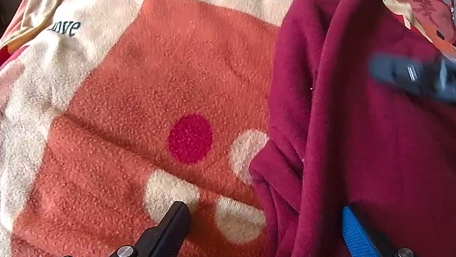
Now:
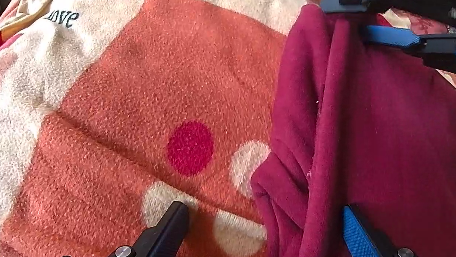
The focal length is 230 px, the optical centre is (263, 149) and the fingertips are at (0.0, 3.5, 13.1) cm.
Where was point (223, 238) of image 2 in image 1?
[224, 224]
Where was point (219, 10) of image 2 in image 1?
[214, 8]
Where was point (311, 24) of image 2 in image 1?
[302, 12]
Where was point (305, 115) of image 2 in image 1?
[300, 103]
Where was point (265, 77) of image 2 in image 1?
[261, 68]
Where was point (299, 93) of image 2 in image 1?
[293, 81]
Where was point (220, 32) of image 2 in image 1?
[215, 29]
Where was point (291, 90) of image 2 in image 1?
[284, 79]
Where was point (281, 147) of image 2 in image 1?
[277, 134]
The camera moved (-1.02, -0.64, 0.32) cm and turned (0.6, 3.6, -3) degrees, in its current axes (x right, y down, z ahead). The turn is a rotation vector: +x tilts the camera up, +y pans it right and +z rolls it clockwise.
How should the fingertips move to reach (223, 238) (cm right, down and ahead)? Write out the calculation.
In image 1: (224, 224)
Lens distortion: small
With the camera's turn undone = (224, 224) rotated by (-0.6, -3.6, 3) degrees = (205, 225)
Shift in x = 205 - 223 = -18 px
Pixels from centre = 205 - 263 = -58 px
Depth = (focal length * move right - pixels from centre * move ahead) / shift = (230 * (-1.02) - (-58) * 0.32) / (-18) = (-234.6 - (-18.56)) / (-18) = -216.04 / (-18) = 12.0 cm
Right of the camera ≈ -2.2 cm
Down from the camera ≈ 4.9 cm
From the fingertips = (right, down, depth) - fingertips = (-2.2, 4.9, 12.0) - (0.0, 3.5, 13.1) = (-2.2, 1.4, -1.1) cm
Is that point where the fingertips would close? maybe
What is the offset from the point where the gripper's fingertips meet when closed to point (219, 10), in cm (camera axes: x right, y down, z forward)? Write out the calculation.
In image 1: (214, 8)
Lens distortion: too large to triangulate
Depth by eye ≈ 16.0 cm
Right of the camera ≈ -3.6 cm
Down from the camera ≈ -11.3 cm
From the fingertips = (right, down, depth) - fingertips = (-3.6, -11.3, 16.0) - (0.0, 3.5, 13.1) = (-3.6, -14.8, 2.9) cm
Is that point where the fingertips would close? no
